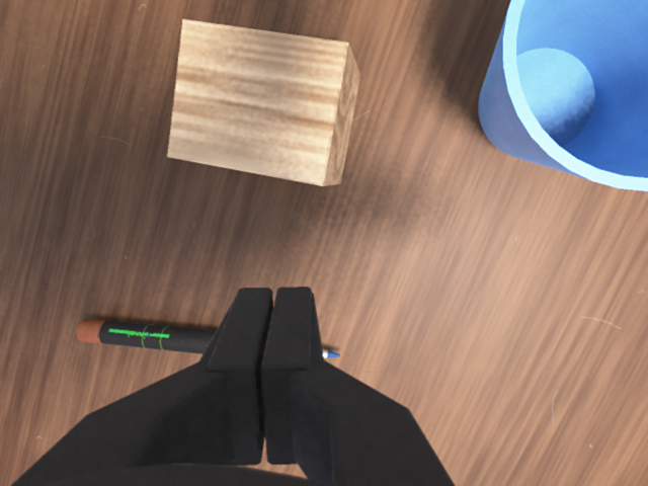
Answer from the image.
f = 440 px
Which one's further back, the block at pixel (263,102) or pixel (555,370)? The farther one is pixel (555,370).
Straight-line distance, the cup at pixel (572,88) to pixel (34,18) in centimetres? Looks like 26.5 centimetres.
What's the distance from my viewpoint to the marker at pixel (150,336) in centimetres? Roughly 23.0 centimetres from the viewpoint.
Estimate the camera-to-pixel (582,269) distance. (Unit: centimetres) 20.1 centimetres from the camera.
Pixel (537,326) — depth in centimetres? 20.8 centimetres from the camera.
